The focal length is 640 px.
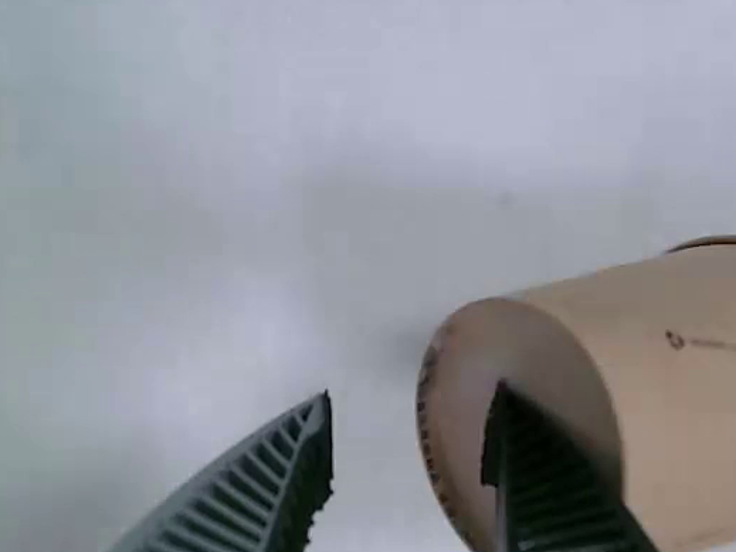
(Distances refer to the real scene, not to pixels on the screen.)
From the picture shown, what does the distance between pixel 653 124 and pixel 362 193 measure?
0.289ft

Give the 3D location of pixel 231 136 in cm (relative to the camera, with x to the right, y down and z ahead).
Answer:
(-4.1, -4.2, 19.6)

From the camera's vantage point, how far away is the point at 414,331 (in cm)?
19.1

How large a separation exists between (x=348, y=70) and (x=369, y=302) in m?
0.070

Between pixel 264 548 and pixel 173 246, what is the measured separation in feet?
0.408

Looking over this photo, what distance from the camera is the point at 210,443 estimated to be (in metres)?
0.192

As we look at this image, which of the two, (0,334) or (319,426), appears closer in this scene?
(319,426)

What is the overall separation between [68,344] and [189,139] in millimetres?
72

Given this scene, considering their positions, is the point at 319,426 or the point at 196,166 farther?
the point at 196,166

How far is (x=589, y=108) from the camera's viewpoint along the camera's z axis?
0.630 feet

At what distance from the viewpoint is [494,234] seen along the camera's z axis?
0.627ft

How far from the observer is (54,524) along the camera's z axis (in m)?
0.193

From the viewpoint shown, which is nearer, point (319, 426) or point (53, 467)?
point (319, 426)

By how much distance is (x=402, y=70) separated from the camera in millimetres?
195

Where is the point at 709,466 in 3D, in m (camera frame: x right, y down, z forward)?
(0.057, 0.031, 0.105)

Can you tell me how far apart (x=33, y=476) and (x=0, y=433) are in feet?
0.054

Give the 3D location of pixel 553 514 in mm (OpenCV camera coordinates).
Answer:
(27, 35, 92)

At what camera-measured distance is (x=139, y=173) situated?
0.645 feet

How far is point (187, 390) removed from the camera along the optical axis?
19.3cm

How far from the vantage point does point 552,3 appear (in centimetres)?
19.4

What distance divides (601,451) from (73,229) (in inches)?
6.45
